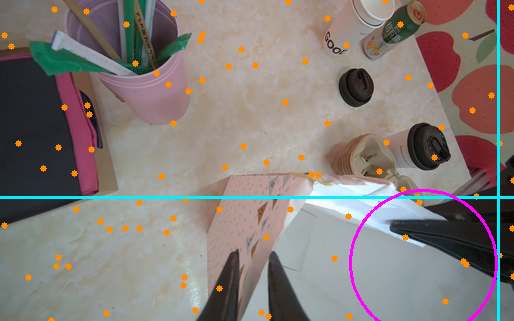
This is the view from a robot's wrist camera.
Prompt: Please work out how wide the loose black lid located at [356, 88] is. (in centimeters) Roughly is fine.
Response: Around 9 cm, I'd say.

